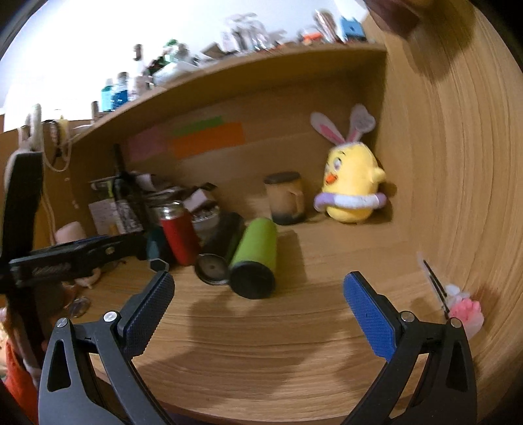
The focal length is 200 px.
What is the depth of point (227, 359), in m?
0.182
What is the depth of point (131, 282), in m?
0.356
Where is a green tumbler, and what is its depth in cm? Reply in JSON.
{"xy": [253, 264], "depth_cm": 25.4}
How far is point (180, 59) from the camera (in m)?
0.350
